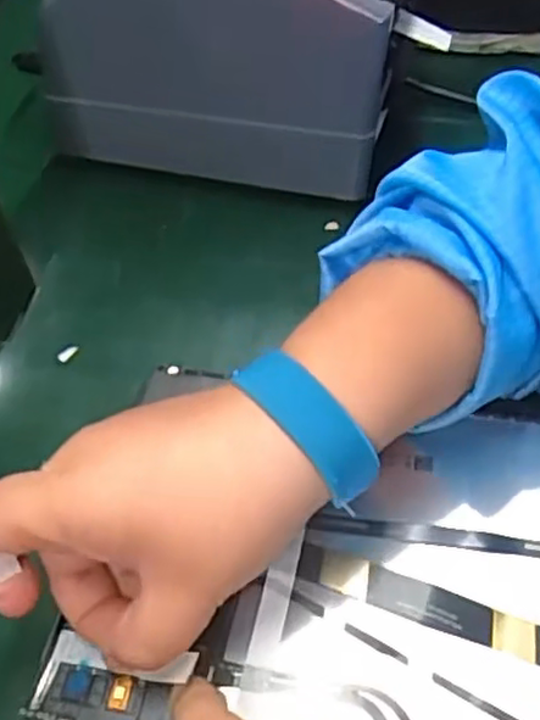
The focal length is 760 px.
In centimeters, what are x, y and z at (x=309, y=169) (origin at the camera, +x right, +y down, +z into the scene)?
(2.2, -10.7, 42.1)

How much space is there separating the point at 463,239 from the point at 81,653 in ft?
0.636

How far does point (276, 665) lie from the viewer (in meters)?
0.266

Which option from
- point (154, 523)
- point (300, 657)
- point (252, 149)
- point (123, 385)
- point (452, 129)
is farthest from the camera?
point (452, 129)

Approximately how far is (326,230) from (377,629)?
231mm

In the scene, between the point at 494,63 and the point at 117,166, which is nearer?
the point at 117,166

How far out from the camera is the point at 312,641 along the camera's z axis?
0.881 ft

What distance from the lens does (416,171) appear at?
0.945 feet

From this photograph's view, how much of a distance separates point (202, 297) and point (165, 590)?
0.201 metres

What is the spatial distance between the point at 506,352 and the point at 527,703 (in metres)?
0.116

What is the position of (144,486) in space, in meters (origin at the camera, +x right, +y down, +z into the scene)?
(-0.036, 0.037, 0.230)

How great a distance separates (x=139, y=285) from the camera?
420mm

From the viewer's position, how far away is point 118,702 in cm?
26.2

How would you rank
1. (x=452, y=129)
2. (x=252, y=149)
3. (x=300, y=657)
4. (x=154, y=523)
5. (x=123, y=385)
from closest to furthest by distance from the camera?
(x=154, y=523) < (x=300, y=657) < (x=123, y=385) < (x=252, y=149) < (x=452, y=129)

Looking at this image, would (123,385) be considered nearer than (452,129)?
Yes

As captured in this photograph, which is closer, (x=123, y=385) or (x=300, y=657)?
(x=300, y=657)

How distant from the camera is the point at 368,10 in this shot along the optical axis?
346 mm

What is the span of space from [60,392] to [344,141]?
0.193 m

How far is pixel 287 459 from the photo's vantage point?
233 mm

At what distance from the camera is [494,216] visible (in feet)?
0.856

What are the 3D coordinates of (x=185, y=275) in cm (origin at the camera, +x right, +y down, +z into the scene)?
(-4.6, -4.7, 42.2)

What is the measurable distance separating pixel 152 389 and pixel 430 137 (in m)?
0.296

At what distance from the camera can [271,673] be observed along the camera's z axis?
265 mm
